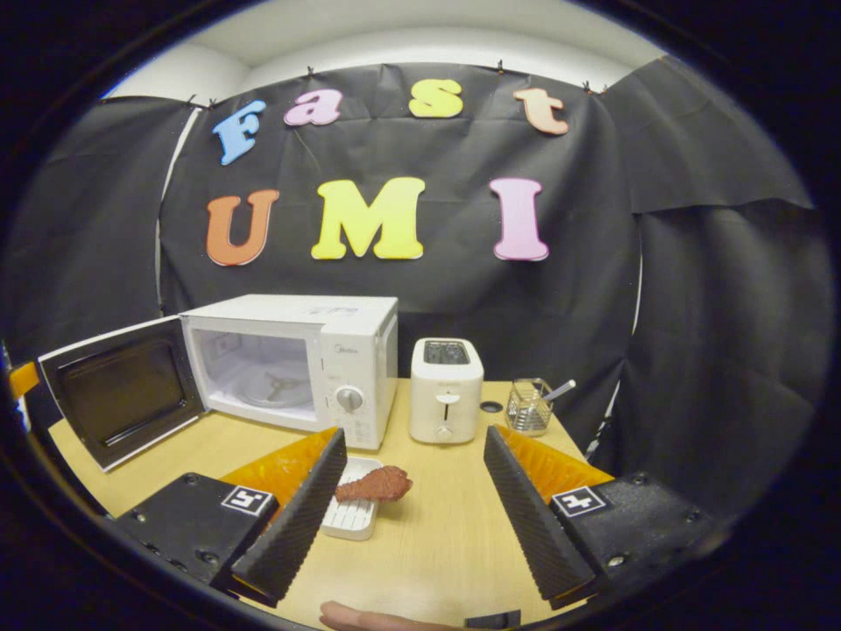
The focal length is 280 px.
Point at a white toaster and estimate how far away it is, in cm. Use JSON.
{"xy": [445, 390], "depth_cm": 44.7}
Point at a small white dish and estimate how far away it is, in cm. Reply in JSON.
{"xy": [353, 520], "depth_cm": 25.4}
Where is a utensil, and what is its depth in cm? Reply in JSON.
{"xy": [530, 406], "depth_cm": 48.0}
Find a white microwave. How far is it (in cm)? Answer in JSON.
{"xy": [348, 350], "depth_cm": 39.0}
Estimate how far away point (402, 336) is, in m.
0.863
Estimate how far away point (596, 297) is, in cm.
74.6
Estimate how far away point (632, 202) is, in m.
0.645
